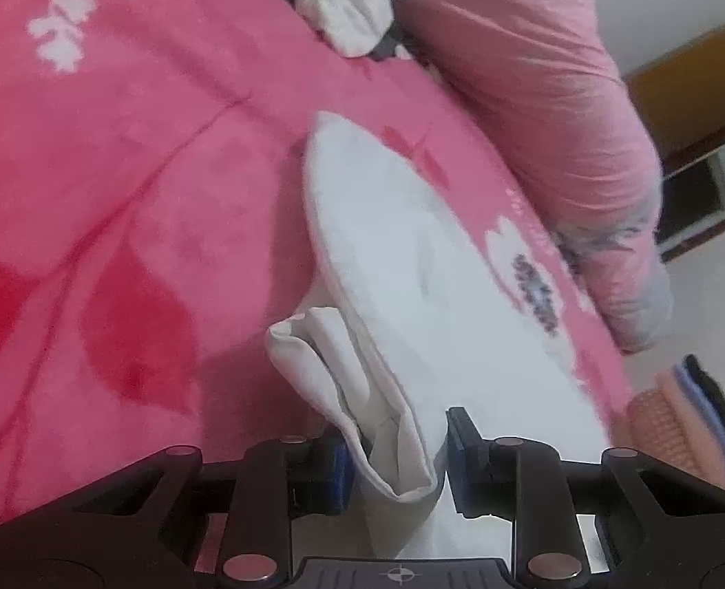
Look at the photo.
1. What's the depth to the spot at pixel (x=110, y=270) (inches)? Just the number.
5.6
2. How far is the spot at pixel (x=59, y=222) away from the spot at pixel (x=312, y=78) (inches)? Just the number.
10.9
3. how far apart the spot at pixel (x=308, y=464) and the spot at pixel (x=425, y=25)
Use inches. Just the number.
28.0
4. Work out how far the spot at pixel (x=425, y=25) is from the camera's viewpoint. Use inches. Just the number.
26.3
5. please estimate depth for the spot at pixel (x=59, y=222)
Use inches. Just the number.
5.2
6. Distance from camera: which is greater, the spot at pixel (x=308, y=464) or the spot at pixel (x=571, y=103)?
spot at pixel (x=571, y=103)
